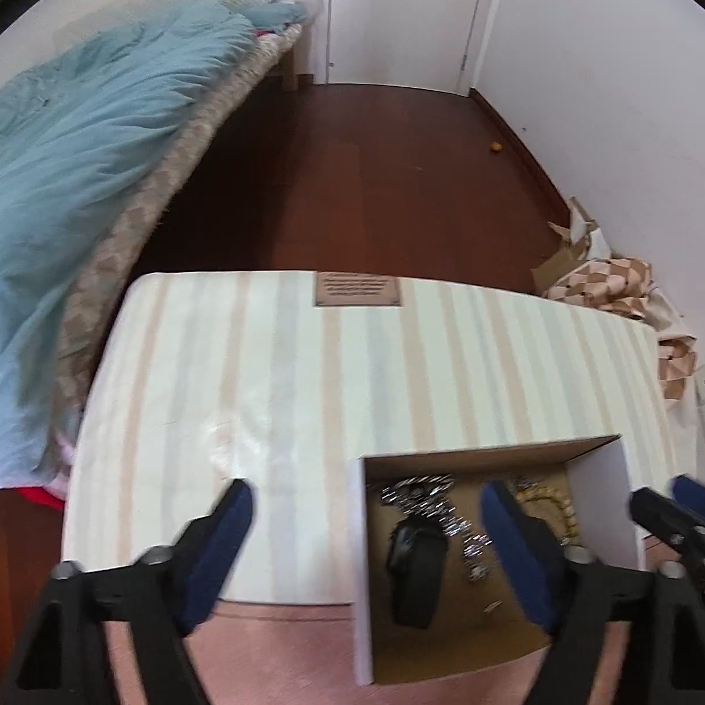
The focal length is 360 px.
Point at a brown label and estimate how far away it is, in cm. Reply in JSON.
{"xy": [358, 288], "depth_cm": 30.3}
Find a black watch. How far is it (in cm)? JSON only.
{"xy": [416, 564], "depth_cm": 17.0}
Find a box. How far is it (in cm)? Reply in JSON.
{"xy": [602, 492], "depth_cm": 20.0}
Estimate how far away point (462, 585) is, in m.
0.21
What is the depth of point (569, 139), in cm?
89.5
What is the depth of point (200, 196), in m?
1.00
